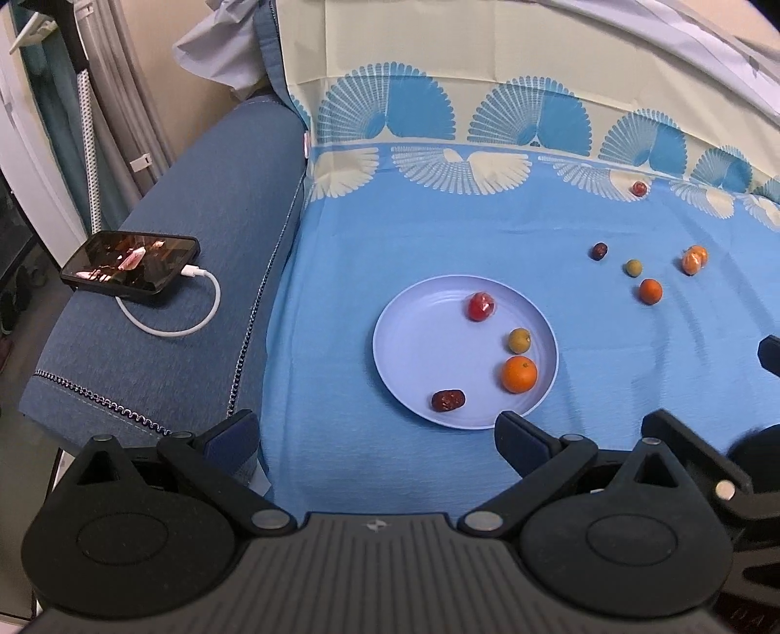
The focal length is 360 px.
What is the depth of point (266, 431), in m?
0.332
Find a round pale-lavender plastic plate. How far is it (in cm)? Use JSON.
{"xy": [429, 348], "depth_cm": 39.0}
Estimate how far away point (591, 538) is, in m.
0.048
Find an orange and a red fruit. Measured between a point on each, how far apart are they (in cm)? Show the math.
Orange: at (518, 373), depth: about 33.8 cm
Red fruit: at (480, 305), depth: about 40.0 cm
Offset in the image plane: about 7.4 cm
Depth offset = 40.0 - 33.8 = 6.2 cm
Total distance = sqrt(offset in the image plane^2 + depth offset^2) = sqrt(7.4^2 + 6.2^2) = 9.7 cm
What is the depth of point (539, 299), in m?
0.429
